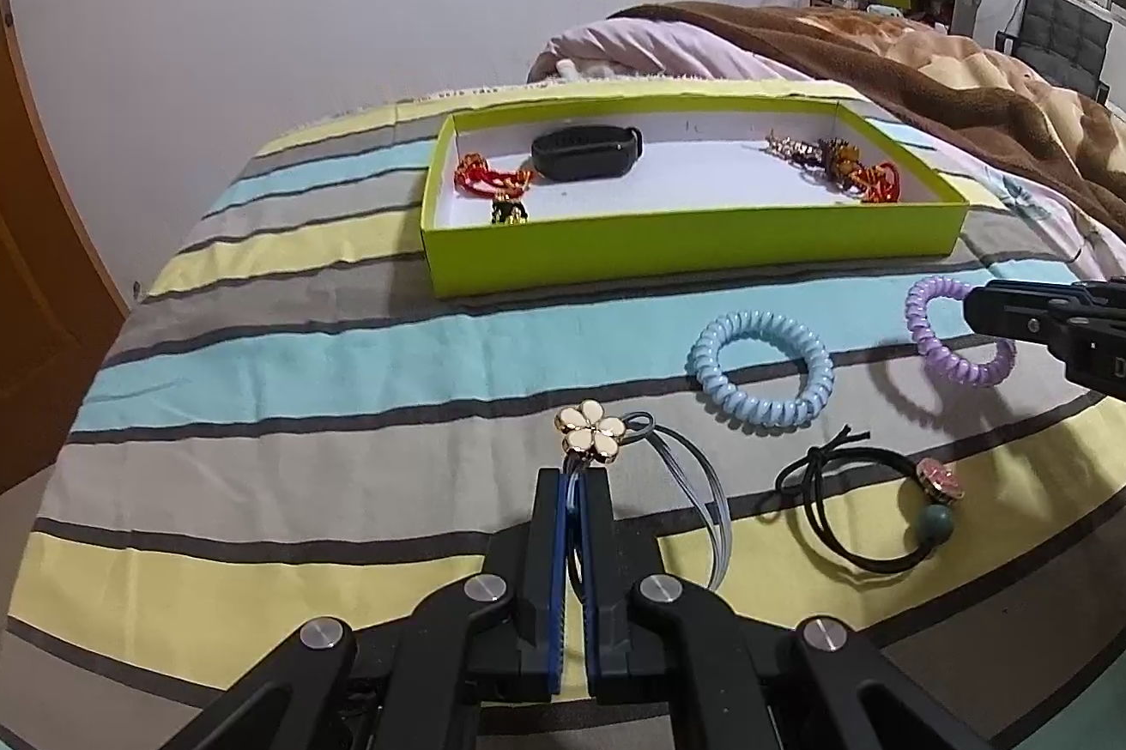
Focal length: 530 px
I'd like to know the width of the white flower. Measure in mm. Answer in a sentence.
The width of the white flower is 17 mm.
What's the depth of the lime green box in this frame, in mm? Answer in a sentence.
The estimated depth of the lime green box from the camera is 282 mm.
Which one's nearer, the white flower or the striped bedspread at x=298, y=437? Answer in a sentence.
The white flower and the striped bedspread differ in depth, and the closer of them is the white flower.
